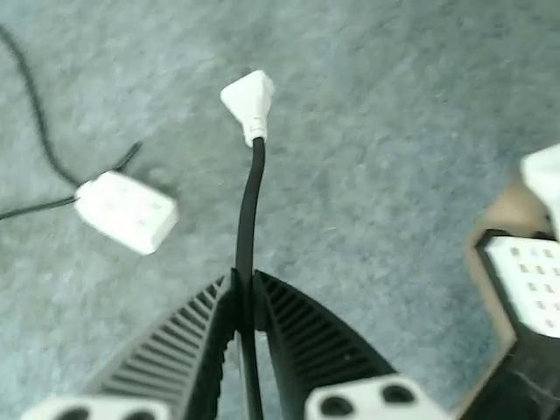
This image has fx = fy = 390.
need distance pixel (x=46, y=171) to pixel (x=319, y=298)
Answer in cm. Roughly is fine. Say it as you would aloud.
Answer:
Nineteen centimetres
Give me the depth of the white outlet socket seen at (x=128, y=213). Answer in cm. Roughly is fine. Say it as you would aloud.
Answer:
Twenty-two centimetres
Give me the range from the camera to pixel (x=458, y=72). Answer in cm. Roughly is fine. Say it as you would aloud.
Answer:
Twenty-four centimetres
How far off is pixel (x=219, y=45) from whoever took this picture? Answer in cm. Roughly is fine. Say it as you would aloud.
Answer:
Twenty-five centimetres
